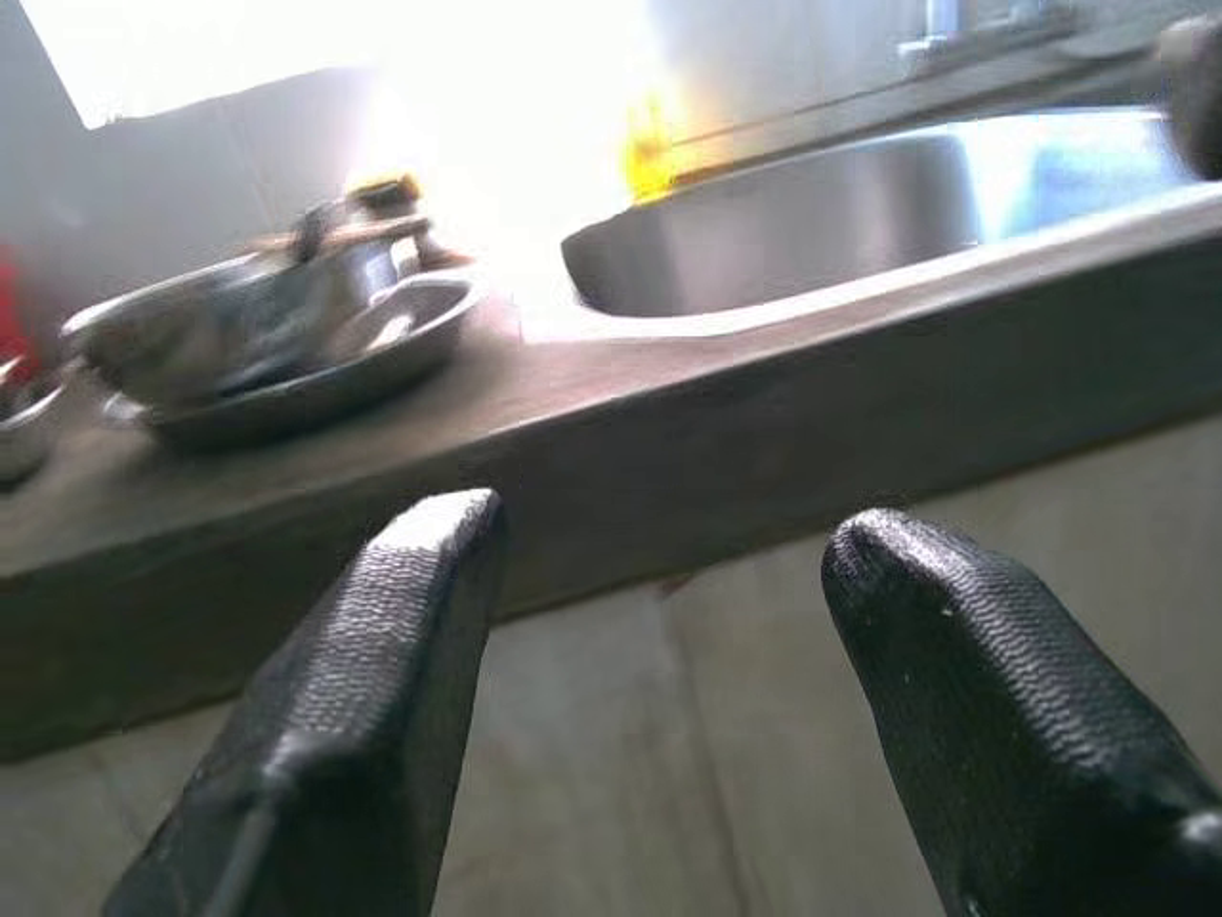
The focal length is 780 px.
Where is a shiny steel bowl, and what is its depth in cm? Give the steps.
Location: (210, 333)
Edge pixels: (96, 371), (393, 272)
Apparent size = √((393 − 96)² + (371 − 272)²) = 313 px
Real size ≈ 12.3 cm
Distance = focal length × real size / apparent size = 780 × 12.3 / 313 = 30.7 cm
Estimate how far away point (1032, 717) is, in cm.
6.1
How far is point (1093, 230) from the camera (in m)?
0.32
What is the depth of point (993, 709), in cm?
6.5
